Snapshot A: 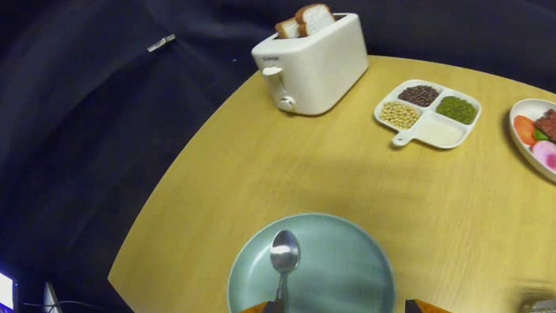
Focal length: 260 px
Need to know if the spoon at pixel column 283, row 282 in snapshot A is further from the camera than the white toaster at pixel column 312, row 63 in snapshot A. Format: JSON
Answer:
{"answer": false}
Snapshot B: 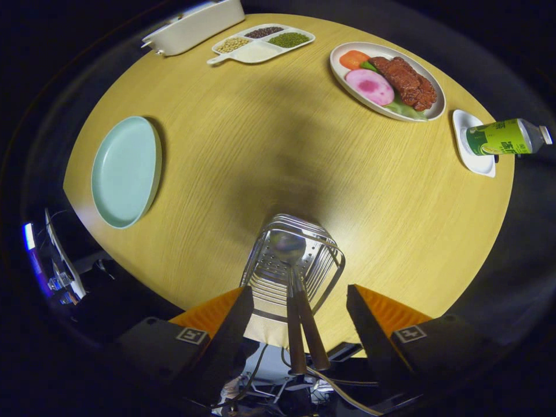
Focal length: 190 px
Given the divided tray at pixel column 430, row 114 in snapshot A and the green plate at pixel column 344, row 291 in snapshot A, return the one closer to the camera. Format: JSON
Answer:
{"answer": "green plate"}
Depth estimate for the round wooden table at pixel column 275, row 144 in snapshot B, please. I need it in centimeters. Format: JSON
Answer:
{"answer_cm": 23.0}
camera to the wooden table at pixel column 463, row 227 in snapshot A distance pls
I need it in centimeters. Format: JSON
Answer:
{"answer_cm": 23.8}
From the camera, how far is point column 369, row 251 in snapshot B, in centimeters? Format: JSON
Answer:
{"answer_cm": 23.2}
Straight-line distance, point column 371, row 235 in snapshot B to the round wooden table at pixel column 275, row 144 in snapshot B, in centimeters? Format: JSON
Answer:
{"answer_cm": 18.7}
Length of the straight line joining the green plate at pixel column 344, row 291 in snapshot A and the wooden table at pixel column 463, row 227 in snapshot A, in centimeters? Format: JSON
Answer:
{"answer_cm": 16.8}
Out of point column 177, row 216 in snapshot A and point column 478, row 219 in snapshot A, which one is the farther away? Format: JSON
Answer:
{"answer": "point column 177, row 216 in snapshot A"}
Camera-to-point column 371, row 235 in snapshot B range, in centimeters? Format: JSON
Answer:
{"answer_cm": 22.9}
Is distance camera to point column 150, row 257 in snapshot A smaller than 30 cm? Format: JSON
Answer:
{"answer": false}
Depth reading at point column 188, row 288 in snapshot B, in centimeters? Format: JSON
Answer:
{"answer_cm": 27.0}
